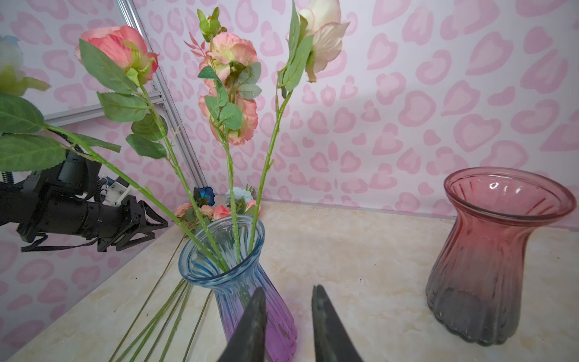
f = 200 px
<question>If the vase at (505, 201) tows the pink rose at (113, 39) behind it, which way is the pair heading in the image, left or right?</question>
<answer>Right.</answer>
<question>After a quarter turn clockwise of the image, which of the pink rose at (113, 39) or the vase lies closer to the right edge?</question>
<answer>The pink rose.</answer>
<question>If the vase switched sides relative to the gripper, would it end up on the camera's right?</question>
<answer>No.</answer>
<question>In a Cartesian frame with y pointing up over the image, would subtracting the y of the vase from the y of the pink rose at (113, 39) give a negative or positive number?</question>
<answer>Positive.</answer>
